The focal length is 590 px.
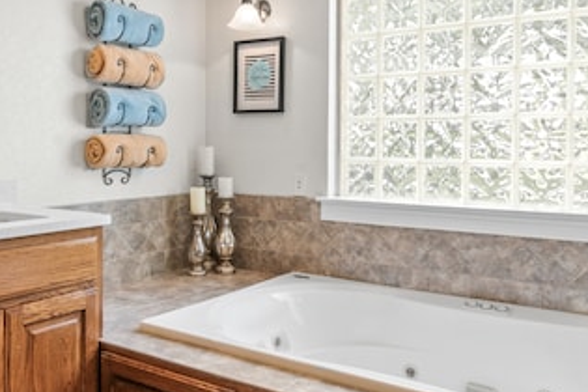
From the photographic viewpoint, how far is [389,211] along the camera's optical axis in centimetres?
296

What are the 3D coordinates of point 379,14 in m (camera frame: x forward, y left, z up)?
(3.07, -0.45, 0.96)

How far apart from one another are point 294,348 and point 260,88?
1430 millimetres

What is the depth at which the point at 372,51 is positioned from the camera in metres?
3.10

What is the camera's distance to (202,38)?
3.47 metres

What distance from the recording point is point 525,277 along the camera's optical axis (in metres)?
2.65

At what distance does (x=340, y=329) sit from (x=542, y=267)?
3.12 ft

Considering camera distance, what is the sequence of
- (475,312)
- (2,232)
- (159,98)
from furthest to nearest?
(159,98)
(475,312)
(2,232)

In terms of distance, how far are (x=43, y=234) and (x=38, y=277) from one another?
149 mm

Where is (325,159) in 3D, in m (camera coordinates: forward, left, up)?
(3.16, -0.17, 0.20)

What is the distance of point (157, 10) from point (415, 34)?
1.39 metres

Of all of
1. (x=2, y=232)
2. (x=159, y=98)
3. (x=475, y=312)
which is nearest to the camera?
(x=2, y=232)

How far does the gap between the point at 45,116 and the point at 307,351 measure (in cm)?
164

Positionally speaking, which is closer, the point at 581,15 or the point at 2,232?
the point at 2,232

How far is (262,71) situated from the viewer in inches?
129

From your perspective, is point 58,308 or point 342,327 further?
point 342,327

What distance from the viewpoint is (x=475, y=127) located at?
9.35ft

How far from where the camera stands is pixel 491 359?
8.29ft

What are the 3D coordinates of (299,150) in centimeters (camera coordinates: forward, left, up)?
(322, -3, 26)

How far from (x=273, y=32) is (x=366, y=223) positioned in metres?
1.19

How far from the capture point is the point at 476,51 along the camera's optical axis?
2827 millimetres

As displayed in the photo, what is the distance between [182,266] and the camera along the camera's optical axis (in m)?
3.39
